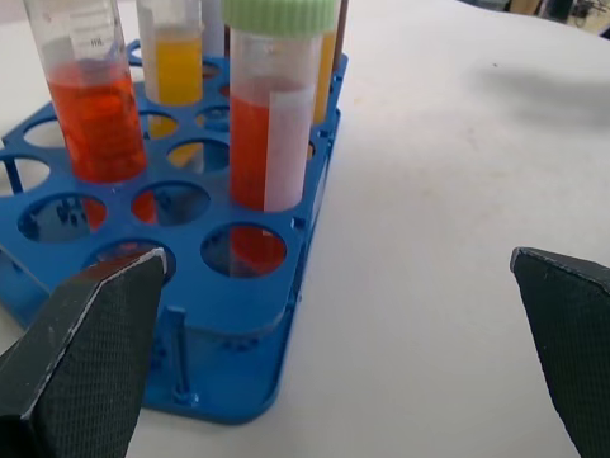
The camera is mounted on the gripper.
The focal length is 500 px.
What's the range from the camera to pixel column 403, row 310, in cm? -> Roughly 20.9 cm from the viewpoint.
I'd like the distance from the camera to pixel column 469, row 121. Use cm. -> Close to 36.6 cm.
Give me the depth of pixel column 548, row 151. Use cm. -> It's roughly 34.0 cm from the lens.
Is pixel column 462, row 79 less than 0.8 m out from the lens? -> yes
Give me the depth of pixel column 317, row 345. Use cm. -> About 19.0 cm.
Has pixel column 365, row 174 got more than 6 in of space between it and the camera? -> yes
